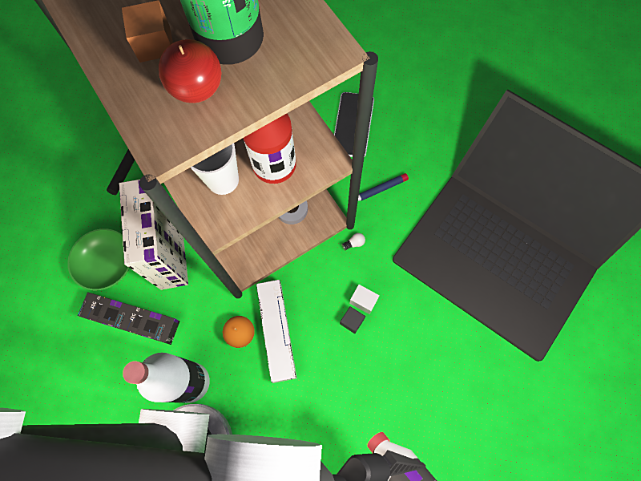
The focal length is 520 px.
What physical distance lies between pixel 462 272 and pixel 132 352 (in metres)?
0.673

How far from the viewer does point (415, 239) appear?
3.481 ft

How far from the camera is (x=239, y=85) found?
21.86 inches

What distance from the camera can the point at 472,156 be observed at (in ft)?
3.470

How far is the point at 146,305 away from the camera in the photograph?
40.89 inches

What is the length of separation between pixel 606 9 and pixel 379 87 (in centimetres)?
59.5

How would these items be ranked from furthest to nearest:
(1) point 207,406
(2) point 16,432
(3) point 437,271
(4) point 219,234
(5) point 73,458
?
(3) point 437,271, (1) point 207,406, (4) point 219,234, (2) point 16,432, (5) point 73,458

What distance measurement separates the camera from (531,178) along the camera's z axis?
101.6 centimetres

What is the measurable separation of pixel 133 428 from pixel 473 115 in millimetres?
929

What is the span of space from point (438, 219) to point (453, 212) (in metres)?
0.036

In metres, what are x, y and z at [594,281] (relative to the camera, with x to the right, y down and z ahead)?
(0.553, 0.083, 1.041)

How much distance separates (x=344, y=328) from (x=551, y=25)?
0.881m

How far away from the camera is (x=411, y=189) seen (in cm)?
110.8

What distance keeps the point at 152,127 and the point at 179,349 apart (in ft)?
1.918

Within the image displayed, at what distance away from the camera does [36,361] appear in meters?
1.008

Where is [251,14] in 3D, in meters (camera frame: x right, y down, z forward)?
(-0.070, -0.227, 0.517)

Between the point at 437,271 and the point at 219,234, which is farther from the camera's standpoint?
the point at 437,271

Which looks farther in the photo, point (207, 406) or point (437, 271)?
point (437, 271)

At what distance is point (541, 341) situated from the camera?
994 millimetres

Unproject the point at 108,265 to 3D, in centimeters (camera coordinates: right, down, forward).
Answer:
(-43.7, 5.2, 106.1)

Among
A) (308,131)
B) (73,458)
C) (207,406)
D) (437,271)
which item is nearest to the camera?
(73,458)

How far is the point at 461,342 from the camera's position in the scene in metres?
1.007

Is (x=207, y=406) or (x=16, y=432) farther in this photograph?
(x=207, y=406)
